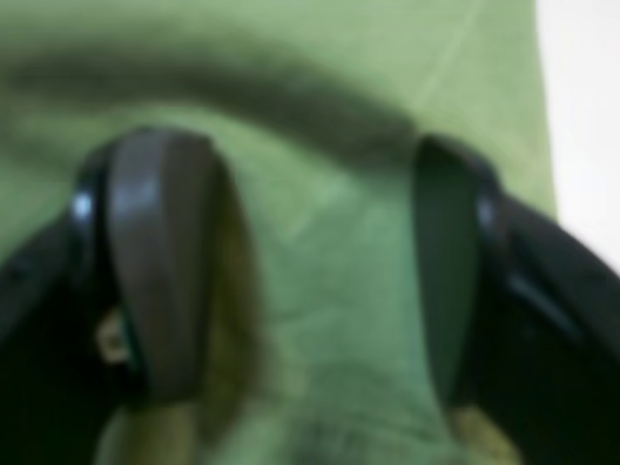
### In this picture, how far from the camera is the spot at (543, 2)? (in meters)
Close to 0.119 meters.

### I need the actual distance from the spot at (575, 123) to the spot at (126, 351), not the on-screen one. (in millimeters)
That's roughly 88 millimeters.

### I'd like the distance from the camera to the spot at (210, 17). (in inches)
Depth: 4.6 inches.

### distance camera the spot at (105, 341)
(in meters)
About 0.089 meters from the camera.

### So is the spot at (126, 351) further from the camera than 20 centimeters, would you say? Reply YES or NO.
NO

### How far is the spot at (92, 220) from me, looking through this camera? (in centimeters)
It's 8.6 centimeters away.

